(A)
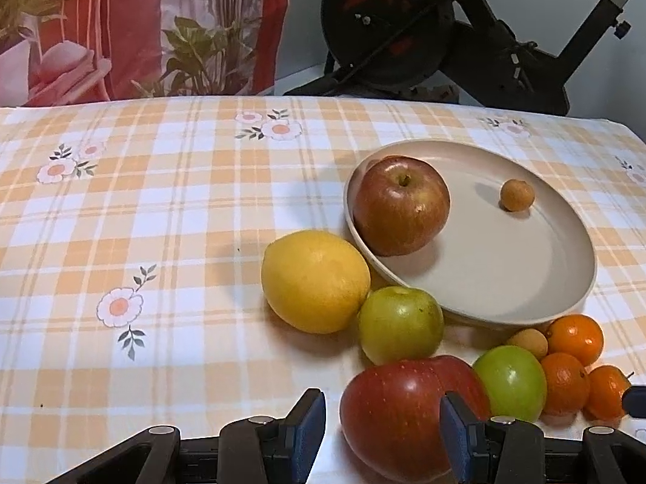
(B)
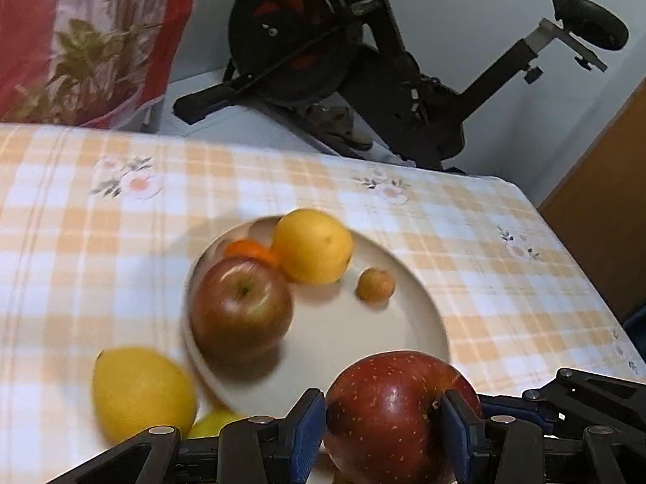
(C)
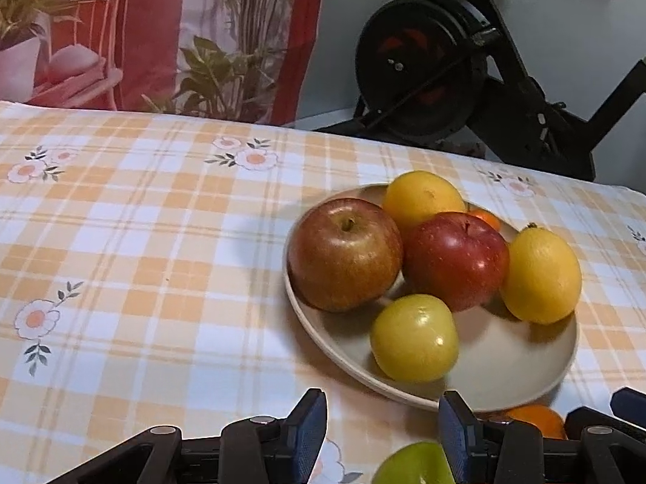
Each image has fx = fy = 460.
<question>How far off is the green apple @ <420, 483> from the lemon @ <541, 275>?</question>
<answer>about 16.0 cm</answer>
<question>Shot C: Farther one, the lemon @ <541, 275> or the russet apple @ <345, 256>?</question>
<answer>the lemon</answer>
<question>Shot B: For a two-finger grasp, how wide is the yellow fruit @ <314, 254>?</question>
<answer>about 6.0 cm</answer>
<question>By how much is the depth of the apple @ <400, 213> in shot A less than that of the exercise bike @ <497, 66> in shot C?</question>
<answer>86.0 cm</answer>
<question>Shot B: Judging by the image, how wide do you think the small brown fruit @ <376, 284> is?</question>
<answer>about 3.0 cm</answer>
